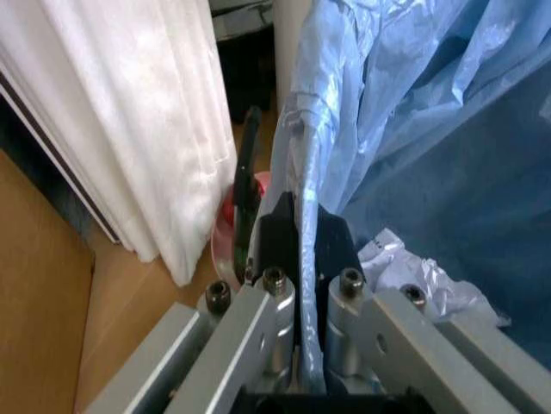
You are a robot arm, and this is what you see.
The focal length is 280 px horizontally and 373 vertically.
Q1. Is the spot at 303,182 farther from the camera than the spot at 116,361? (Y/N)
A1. N

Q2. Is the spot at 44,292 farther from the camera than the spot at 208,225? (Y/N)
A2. N

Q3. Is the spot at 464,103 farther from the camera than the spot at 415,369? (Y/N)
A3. Y

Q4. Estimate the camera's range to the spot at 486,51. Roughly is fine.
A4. roughly 7 inches

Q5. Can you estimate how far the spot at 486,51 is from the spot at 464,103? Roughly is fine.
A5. roughly 1 inch

